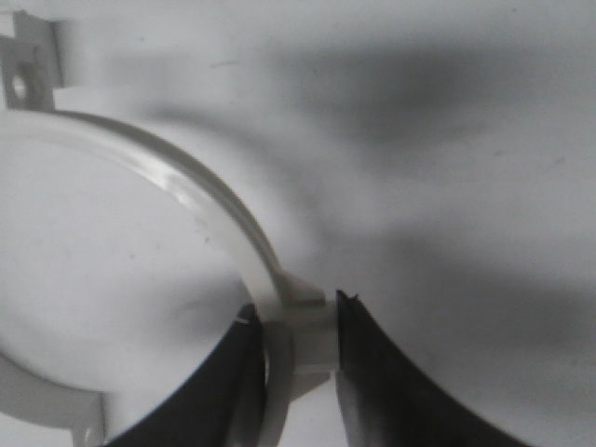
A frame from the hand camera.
Question: distance from camera to the spot at pixel (294, 337)? Tell me briefly.
Answer: Approximately 0.108 meters.

Question: Guess how far the spot at pixel (489, 172) is from the lens. Tell me briefly.
Answer: It's about 0.154 meters away.

Question: What depth does the camera see the spot at pixel (387, 211) at? Tell me briefly.
Answer: Somewhere near 0.158 meters.

